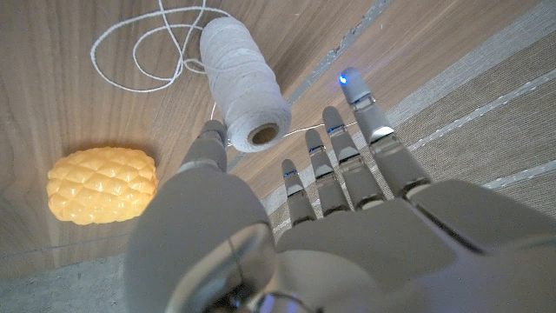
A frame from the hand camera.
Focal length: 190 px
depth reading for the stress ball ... 8 in.
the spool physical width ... 2 in.
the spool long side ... 4 in.
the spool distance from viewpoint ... 5 in.
